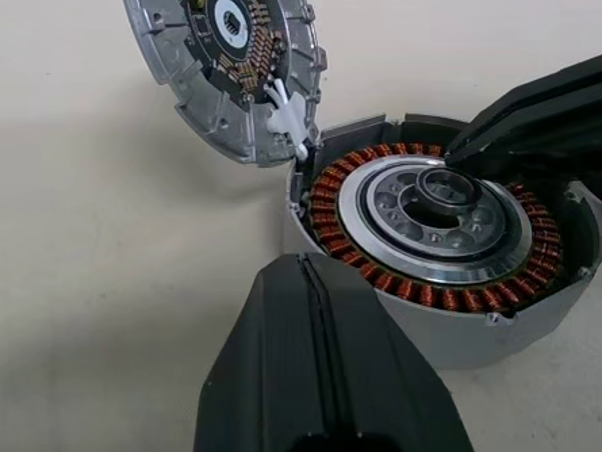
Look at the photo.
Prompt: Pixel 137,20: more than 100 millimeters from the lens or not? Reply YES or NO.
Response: YES

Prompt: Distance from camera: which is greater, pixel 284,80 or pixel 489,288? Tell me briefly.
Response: Pixel 284,80, by depth.

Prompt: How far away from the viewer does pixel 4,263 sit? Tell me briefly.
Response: Around 170 millimeters.

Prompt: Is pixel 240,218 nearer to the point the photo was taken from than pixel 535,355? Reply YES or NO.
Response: NO

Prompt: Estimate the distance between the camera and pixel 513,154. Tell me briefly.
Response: 160 millimeters, roughly.

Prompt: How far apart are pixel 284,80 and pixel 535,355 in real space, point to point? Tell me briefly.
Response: Somewhere around 117 millimeters.

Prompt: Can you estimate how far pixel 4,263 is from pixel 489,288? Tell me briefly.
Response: approx 151 millimeters

